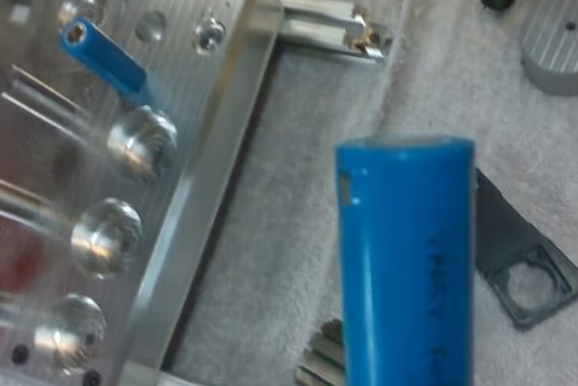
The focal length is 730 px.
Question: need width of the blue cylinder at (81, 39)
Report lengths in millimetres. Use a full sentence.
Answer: For the blue cylinder at (81, 39), the width is 17 mm.

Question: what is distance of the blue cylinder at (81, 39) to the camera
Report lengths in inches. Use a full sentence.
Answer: The estimated depth of the blue cylinder at (81, 39) from the camera is 13.3 in.

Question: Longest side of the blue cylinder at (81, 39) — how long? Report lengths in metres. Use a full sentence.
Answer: A ruler laid along the blue cylinder at (81, 39) would read about 0.046 m.

